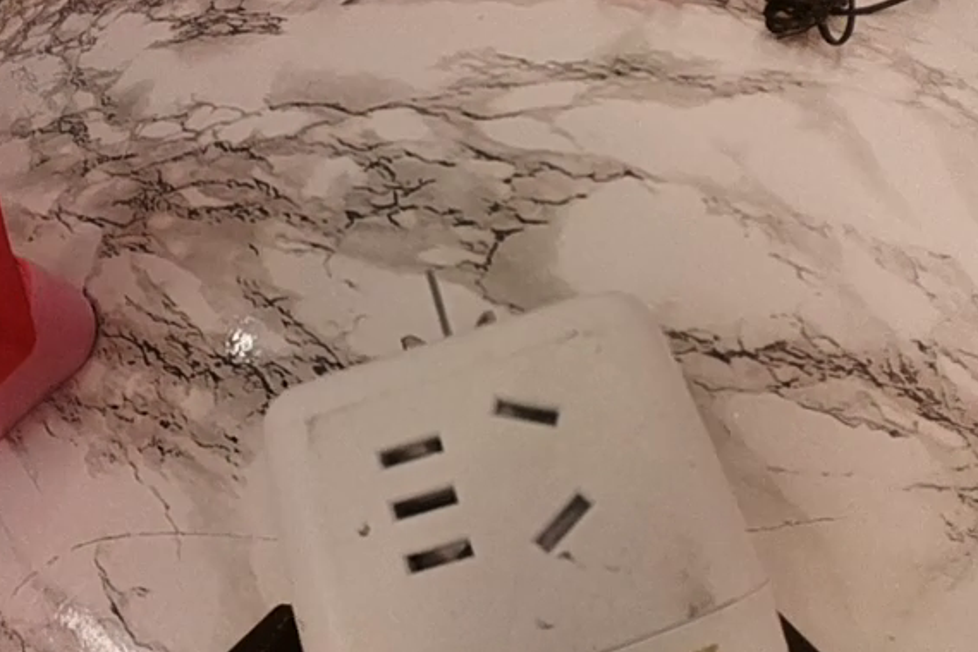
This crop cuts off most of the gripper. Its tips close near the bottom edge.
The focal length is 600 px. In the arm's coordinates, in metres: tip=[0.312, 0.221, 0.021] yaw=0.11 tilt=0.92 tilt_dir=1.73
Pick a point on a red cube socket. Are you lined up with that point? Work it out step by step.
Red cube socket: at (26, 324)
Where the gripper would land if lowered straight down: (503, 637)
Gap right in the image ≈ -0.112 m
Gap up in the image ≈ 0.059 m
Image right, in the arm's axes = (cos(yaw), sin(yaw)) = (cos(0.11), sin(0.11)) = (0.994, 0.110)
Image up, in the arm's axes = (-sin(yaw), cos(yaw)) = (-0.110, 0.994)
Move = gap right × image right + gap up × image up = -0.112 × (0.994, 0.110) + 0.059 × (-0.110, 0.994) = (-0.118, 0.046) m
New position = tip + move = (0.312, 0.221) + (-0.118, 0.046) = (0.194, 0.267) m
Distance to move = √((-0.118)² + 0.046²) = 0.127 m
Lined up (within 0.02 m)? 0.127 ≥ 0.02, so no
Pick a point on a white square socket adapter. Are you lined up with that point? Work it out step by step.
White square socket adapter: at (528, 573)
Where the gripper would land if lowered straight down: (503, 637)
Gap right in the image ≈ 0.005 m
Gap up in the image ≈ 0.009 m
Image right, in the arm's axes = (cos(yaw), sin(yaw)) = (cos(0.11), sin(0.11)) = (0.994, 0.110)
Image up, in the arm's axes = (-sin(yaw), cos(yaw)) = (-0.110, 0.994)
Move = gap right × image right + gap up × image up = 0.005 × (0.994, 0.110) + 0.009 × (-0.110, 0.994) = (0.004, 0.009) m
New position = tip + move = (0.312, 0.221) + (0.004, 0.009) = (0.316, 0.230) m
Distance to move = √(0.004² + 0.009²) = 0.010 m
Lined up (within 0.02 m)? 0.010 < 0.02, so yes
